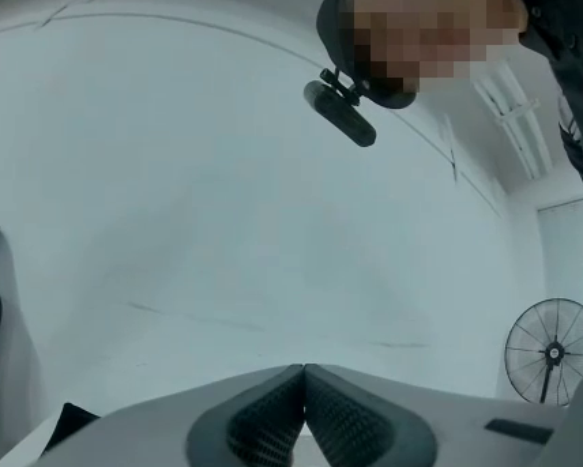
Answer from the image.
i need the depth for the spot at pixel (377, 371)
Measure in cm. about 52.9 centimetres
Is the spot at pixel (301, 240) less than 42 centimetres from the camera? nope
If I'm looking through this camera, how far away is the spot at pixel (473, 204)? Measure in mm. about 1000 millimetres
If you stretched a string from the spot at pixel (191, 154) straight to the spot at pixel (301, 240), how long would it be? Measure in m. about 0.364 metres
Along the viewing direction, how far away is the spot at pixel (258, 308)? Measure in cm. about 46.5 centimetres
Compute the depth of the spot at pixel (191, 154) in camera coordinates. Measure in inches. about 19.6 inches
